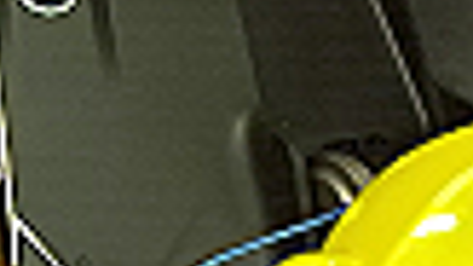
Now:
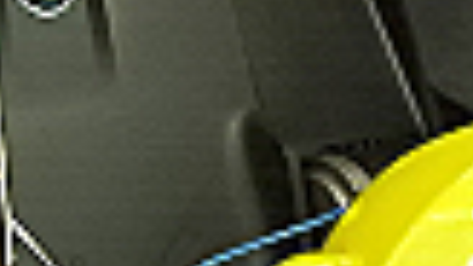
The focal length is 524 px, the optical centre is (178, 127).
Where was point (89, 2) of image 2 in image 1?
moved
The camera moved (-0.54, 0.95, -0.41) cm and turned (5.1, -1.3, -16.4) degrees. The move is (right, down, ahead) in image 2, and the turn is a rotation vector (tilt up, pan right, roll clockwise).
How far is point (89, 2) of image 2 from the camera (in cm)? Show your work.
Same point in image 1: it moved, so can't triangulate
Depth by eye ≈ 44.8 cm
